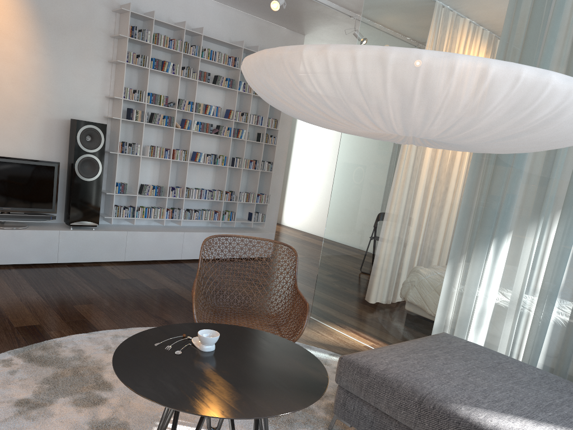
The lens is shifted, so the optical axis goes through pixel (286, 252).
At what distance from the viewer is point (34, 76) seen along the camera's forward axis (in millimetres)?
4380

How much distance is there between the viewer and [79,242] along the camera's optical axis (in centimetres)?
464

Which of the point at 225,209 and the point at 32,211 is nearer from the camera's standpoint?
the point at 32,211

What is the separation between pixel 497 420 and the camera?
1.93m

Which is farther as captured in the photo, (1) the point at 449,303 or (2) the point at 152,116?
(2) the point at 152,116

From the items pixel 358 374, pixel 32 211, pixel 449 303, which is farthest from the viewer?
pixel 32 211

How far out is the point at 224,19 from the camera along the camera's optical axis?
5429 millimetres

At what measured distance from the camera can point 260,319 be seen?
3388mm

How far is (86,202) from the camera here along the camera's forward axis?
4623 millimetres

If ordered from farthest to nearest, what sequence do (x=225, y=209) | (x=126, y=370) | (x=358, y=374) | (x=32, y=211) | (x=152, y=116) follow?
(x=225, y=209), (x=152, y=116), (x=32, y=211), (x=358, y=374), (x=126, y=370)

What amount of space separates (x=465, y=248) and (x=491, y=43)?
4.11 ft

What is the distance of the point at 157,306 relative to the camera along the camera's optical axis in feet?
12.8

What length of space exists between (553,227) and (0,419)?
2920 millimetres

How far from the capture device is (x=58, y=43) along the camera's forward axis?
14.6ft

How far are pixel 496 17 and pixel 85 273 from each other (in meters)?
3.76

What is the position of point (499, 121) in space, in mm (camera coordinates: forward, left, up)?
(1509, -649, 399)

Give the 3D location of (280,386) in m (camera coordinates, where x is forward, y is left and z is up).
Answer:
(1.84, 0.02, -0.50)

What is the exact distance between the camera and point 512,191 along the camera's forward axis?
2.92 m

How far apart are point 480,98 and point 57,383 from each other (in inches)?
91.4

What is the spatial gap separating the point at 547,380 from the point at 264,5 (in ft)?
14.8

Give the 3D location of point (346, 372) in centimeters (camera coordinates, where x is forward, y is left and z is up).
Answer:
(237, -29, -58)

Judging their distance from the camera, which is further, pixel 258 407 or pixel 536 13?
pixel 536 13

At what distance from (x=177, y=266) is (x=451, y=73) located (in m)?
4.19
